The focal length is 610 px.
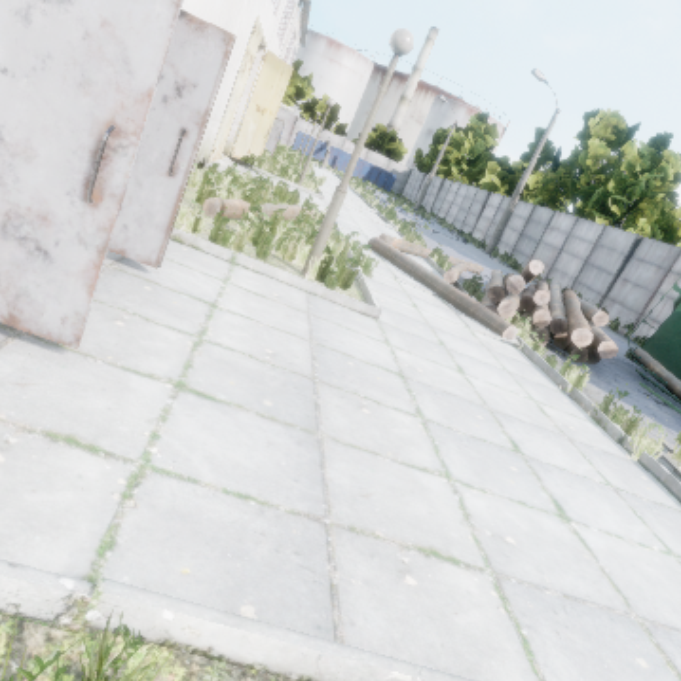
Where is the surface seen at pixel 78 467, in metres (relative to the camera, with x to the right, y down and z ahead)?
(-1.20, 0.59, 2.79)

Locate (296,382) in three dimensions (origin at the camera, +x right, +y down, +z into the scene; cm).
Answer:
(-35, 34, 487)

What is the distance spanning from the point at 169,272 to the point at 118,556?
14.0 ft

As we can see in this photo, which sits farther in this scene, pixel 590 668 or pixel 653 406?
pixel 653 406

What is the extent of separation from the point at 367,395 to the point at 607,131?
127 feet

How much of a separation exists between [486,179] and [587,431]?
5312 centimetres

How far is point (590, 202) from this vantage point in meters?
31.3

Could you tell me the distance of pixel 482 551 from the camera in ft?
11.7

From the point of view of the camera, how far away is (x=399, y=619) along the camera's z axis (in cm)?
270

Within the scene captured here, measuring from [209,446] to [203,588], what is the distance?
3.64 ft

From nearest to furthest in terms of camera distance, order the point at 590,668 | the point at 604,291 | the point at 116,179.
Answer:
the point at 590,668
the point at 116,179
the point at 604,291

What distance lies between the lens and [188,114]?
5.42m

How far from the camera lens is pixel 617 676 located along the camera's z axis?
2953mm

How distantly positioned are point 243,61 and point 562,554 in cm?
1588

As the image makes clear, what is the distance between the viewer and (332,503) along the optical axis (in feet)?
11.1

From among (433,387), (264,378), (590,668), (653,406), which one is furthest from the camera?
(653,406)

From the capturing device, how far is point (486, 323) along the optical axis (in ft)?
35.7

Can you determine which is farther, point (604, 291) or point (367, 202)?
point (367, 202)

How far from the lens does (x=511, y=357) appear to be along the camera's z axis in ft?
31.3

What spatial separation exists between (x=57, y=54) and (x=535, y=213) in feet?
118

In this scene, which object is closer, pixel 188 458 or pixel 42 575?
pixel 42 575

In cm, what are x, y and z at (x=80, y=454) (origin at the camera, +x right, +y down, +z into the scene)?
(-123, 55, 289)

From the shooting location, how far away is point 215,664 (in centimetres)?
209
